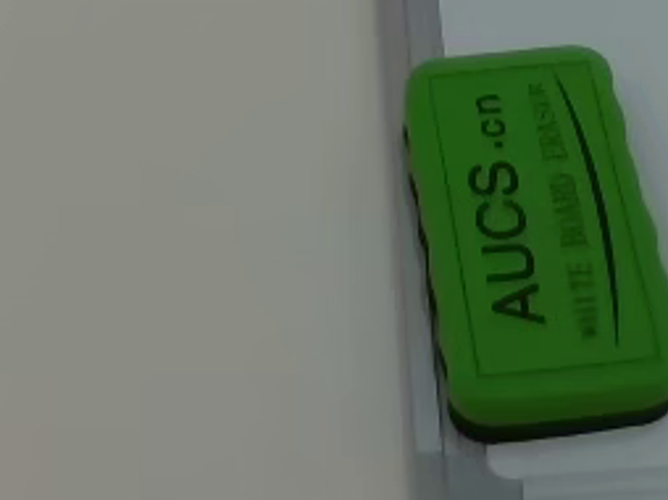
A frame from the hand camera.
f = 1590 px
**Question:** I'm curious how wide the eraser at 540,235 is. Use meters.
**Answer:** roughly 0.058m

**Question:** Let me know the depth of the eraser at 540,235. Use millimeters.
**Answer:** roughly 397mm

